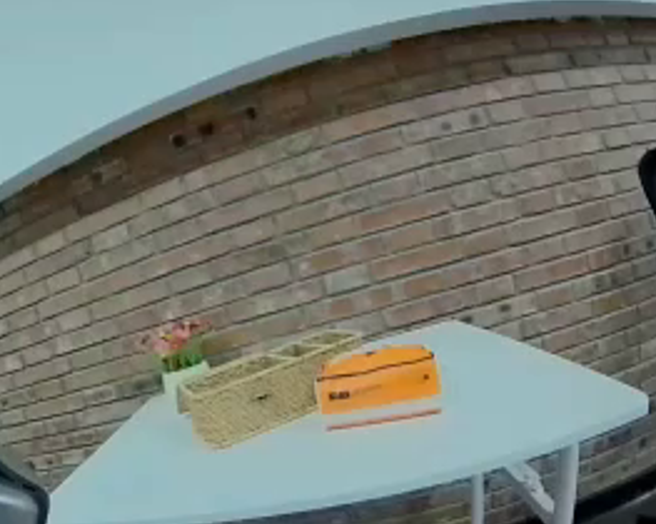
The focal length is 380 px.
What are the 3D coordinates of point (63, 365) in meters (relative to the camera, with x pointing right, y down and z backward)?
(-0.732, 0.271, -0.864)

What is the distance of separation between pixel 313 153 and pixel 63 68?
65.1 cm

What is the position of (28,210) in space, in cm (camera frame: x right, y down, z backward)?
(-81.8, -20.2, -87.7)

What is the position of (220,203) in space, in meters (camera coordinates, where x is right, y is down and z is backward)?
(-0.256, -0.154, -0.953)

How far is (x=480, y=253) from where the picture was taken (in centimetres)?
103.5

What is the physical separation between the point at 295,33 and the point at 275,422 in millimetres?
815

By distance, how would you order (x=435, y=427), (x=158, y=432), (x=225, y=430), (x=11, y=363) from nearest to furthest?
(x=435, y=427) → (x=225, y=430) → (x=158, y=432) → (x=11, y=363)

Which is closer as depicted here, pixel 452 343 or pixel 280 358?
pixel 280 358

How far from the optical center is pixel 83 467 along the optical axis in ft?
1.57

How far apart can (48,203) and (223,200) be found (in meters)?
0.50

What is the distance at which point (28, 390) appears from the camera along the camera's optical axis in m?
0.84

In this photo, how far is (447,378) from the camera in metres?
0.61

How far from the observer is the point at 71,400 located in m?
0.86

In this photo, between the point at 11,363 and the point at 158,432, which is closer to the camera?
the point at 158,432

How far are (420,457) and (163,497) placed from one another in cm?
30.3

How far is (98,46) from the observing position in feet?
2.62

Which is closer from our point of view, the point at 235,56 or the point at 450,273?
the point at 235,56

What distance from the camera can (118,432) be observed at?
2.064 ft

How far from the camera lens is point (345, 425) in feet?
1.62

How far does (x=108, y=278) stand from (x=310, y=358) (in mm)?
639

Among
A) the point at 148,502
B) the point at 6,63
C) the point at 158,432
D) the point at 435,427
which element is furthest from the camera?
the point at 6,63

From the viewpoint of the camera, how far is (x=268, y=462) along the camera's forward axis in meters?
0.43

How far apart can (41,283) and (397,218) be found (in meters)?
0.98
